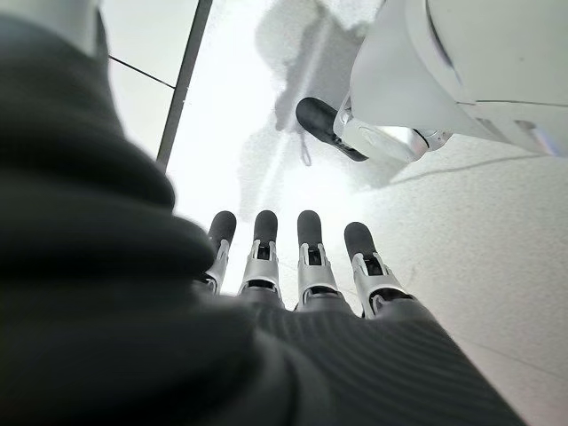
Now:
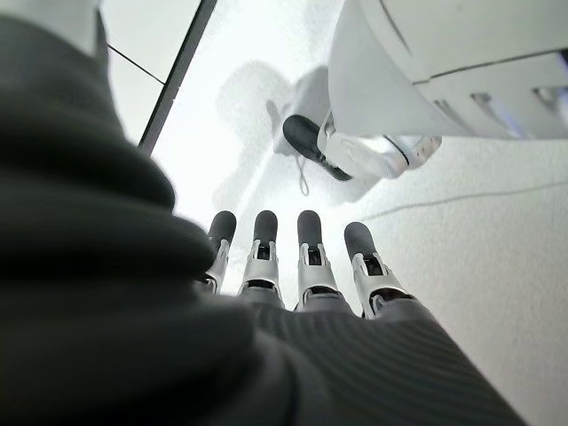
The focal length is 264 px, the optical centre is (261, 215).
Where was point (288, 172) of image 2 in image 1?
[304, 158]
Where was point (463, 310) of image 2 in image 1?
[493, 273]
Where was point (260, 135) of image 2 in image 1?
[272, 124]
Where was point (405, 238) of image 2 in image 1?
[428, 209]
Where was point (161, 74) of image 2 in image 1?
[171, 79]
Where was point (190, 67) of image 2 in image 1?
[195, 66]
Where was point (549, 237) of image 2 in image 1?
out of view
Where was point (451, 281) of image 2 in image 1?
[478, 247]
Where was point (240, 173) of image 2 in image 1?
[257, 165]
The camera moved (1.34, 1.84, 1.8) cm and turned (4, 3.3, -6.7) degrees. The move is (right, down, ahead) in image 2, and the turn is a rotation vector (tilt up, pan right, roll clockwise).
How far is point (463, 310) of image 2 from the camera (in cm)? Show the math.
In image 1: (493, 273)
Lens distortion: small
Corrected for the turn = (493, 273) rotated by (-4, -3.3, 6.7) degrees = (463, 315)
Parallax in y = 315 - 310 = 5 px, too small to triangulate
Estimated depth ≈ 54.0 cm
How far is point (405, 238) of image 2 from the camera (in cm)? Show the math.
In image 1: (428, 209)
Lens distortion: small
Corrected for the turn = (428, 209) rotated by (-4, -3.3, 6.7) degrees = (406, 245)
Parallax in y = 245 - 238 = 7 px, too small to triangulate
Estimated depth ≈ 54.2 cm
